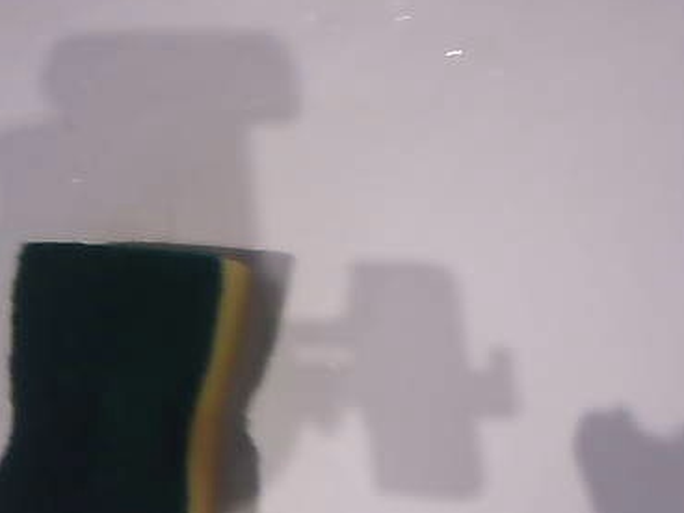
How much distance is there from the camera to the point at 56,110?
0.320m

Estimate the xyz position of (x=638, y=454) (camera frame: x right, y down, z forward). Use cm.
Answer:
(8.5, 5.7, 23.9)

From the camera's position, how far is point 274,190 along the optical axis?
291mm

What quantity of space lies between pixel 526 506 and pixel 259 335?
10.1 centimetres

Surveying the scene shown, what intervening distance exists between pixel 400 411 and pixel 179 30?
16.2 cm

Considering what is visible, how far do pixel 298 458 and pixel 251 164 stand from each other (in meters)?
0.102

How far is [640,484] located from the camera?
0.236 meters

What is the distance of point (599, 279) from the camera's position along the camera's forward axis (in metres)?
0.256

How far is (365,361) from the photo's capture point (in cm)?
26.7

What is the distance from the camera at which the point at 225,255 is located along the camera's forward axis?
289mm

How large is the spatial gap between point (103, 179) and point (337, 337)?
106 millimetres

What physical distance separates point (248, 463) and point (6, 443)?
86 mm

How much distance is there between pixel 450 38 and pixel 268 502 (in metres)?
0.164

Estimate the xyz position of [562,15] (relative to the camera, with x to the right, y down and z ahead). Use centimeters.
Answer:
(7.2, -7.9, 28.2)

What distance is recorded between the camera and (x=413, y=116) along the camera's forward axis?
0.937 ft

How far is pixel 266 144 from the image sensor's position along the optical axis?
11.66 inches

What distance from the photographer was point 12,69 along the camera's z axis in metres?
0.330

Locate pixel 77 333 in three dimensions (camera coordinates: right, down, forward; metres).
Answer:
(-0.082, 0.024, 0.263)
